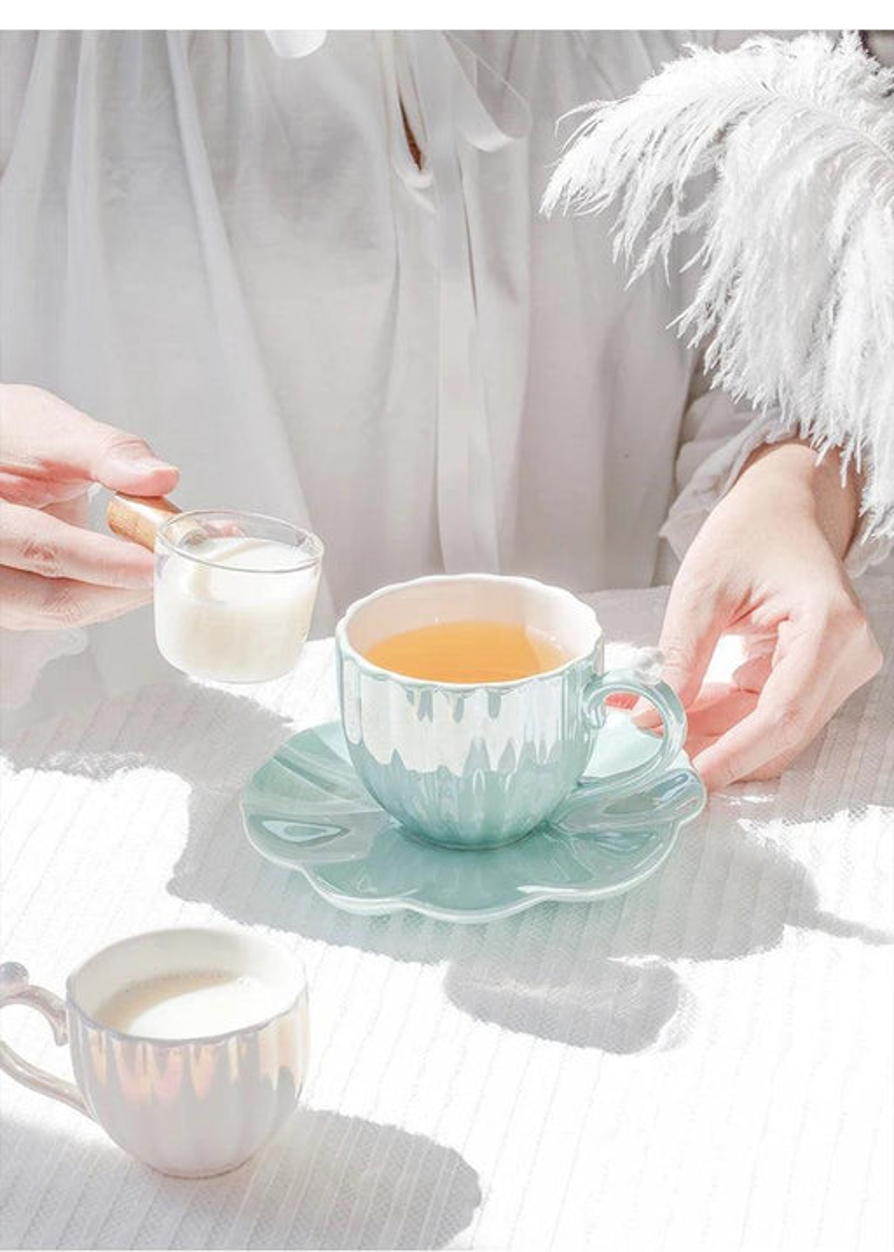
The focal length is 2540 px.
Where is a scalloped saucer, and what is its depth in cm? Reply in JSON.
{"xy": [447, 880], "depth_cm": 83.8}
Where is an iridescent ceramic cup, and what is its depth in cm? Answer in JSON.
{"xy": [486, 725], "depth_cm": 81.7}
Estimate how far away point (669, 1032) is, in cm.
79.0
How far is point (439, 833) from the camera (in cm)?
84.7
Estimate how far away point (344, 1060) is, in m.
0.780
